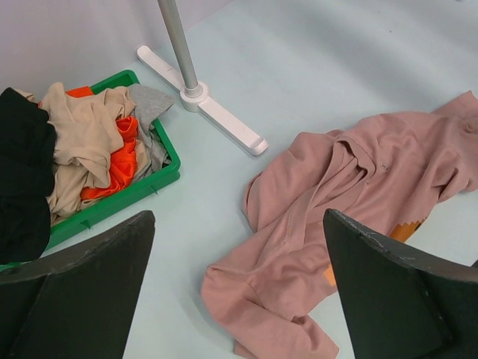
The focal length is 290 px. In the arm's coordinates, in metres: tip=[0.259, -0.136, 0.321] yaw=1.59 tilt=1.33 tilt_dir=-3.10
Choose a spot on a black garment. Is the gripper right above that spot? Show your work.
Black garment: pixel (27, 137)
Spot straight below the gripper: (265, 282)
Gap right in the picture ~ -0.340 m
Gap up in the picture ~ 0.199 m
Picture right, in the arm's axes = (cos(yaw), sin(yaw)) = (cos(1.59), sin(1.59)) = (-0.019, 1.000)
Picture up, in the arm's axes = (-sin(yaw), cos(yaw)) = (-1.000, -0.019)
Move = gap right * picture right + gap up * picture up = -0.340 * (-0.019, 1.000) + 0.199 * (-1.000, -0.019) = (-0.193, -0.344) m
New position = tip + move = (0.259, -0.136) + (-0.193, -0.344) = (0.066, -0.480) m
Distance to move = sqrt((-0.193)**2 + (-0.344)**2) = 0.394 m
Lined up (within 0.02 m)? 0.394 >= 0.02, so no
